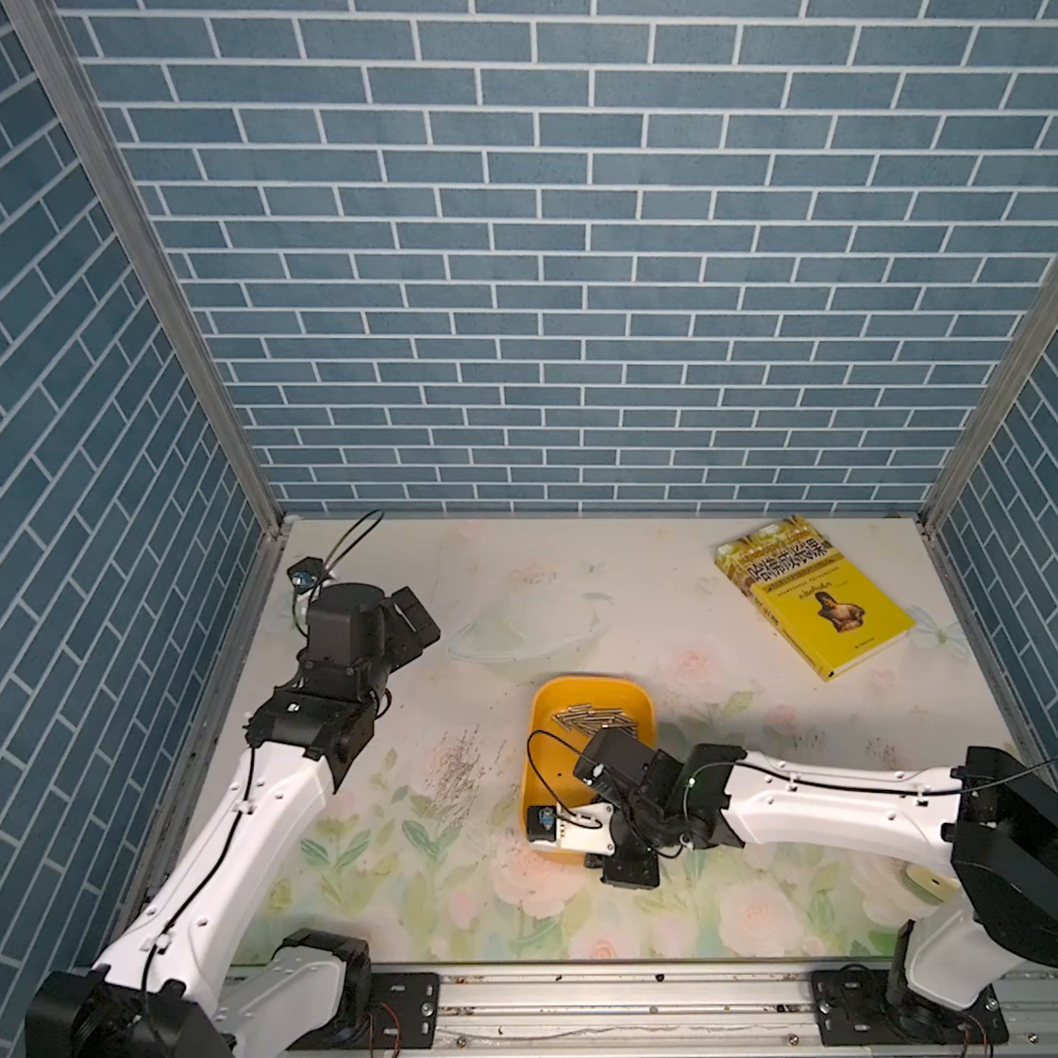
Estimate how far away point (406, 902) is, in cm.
82.7
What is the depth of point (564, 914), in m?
0.82
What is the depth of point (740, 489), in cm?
123.1
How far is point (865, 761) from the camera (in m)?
0.95
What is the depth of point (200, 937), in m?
0.42
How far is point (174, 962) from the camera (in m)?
0.41
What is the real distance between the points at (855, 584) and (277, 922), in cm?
95.0
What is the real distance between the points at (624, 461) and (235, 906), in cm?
89.3
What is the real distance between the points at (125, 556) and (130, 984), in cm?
61.5
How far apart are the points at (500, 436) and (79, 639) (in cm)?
63.9
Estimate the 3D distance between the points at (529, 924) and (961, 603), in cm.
87.9
